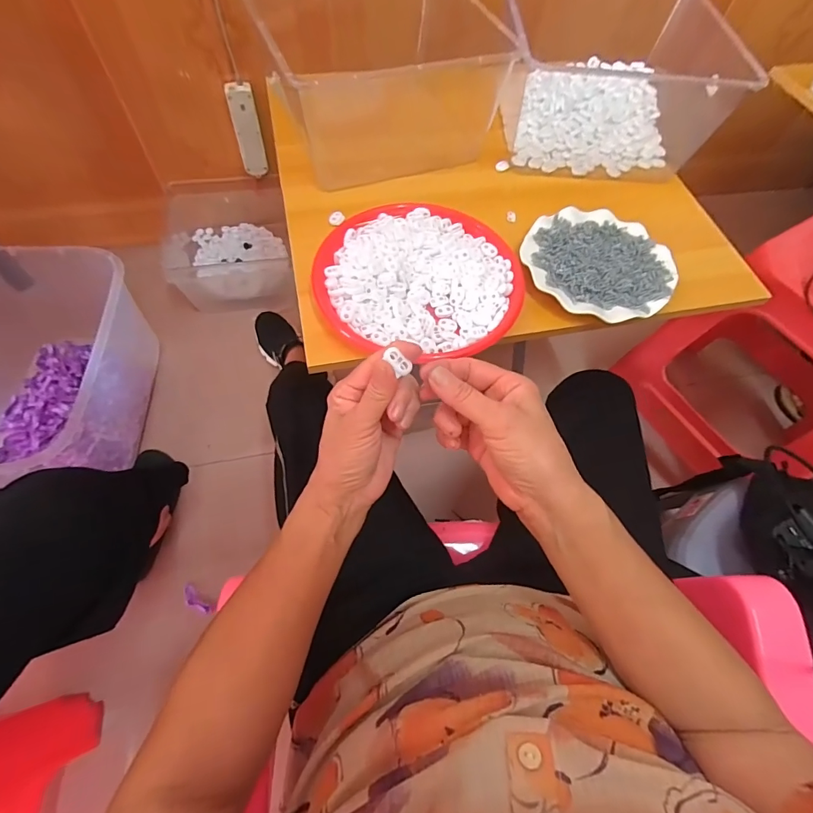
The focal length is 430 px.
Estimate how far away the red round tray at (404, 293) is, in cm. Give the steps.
Endpoints: (311, 282), (525, 282)
True size ≈ 25.3 cm
Size in pixels = 525 - 311 = 214 px
Depth = focal length · true size / size in pixels = 430 · 25.3 / 214 = 50.8 cm
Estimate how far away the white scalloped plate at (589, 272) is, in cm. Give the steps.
Endpoints: (522, 263), (675, 263)
True size ≈ 19.2 cm
Size in pixels = 675 - 522 = 153 px
Depth = focal length · true size / size in pixels = 430 · 19.2 / 153 = 54.0 cm
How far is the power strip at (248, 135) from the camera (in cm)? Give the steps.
Endpoints: (236, 81), (258, 178)
True size ≈ 22.4 cm
Size in pixels = √((258 - 236)² + (178 - 81)²) = 99 px
Depth = focal length · true size / size in pixels = 430 · 22.4 / 99 = 97.3 cm
